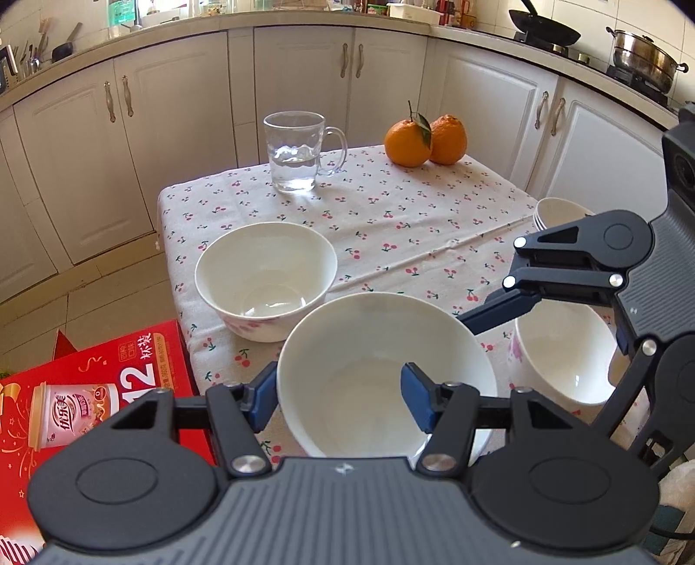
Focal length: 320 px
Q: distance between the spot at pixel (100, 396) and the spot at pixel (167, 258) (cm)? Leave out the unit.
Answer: 16.8
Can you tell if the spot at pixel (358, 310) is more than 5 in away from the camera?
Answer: Yes
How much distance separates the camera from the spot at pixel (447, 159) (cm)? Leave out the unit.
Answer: 51.9
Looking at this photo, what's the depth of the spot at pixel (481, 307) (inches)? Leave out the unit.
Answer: 6.6
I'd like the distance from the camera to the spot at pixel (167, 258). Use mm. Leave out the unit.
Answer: 322
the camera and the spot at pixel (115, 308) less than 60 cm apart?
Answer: No
